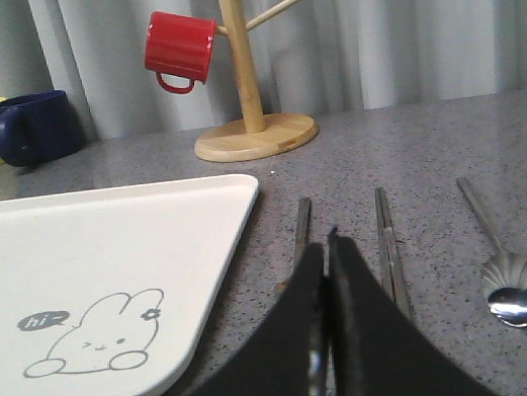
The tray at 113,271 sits 11 in from the gripper's fingertips.
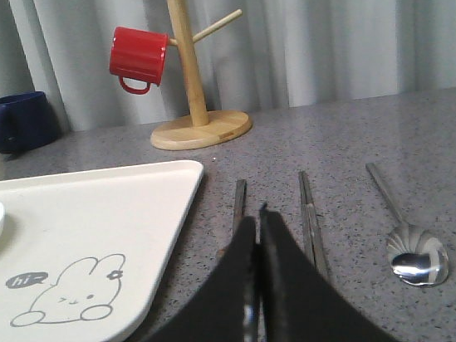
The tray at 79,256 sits 11 in from the gripper's fingertips.
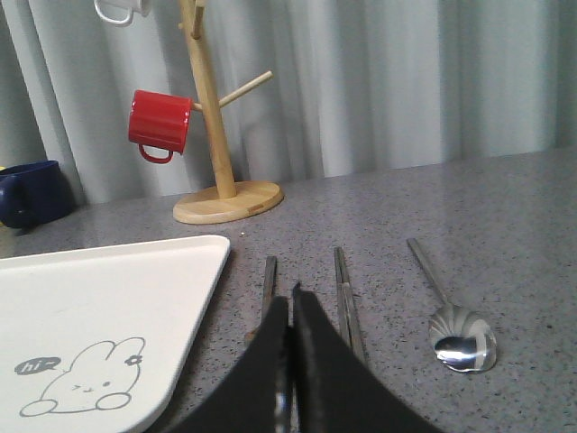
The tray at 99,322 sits 11 in from the gripper's fingertips.
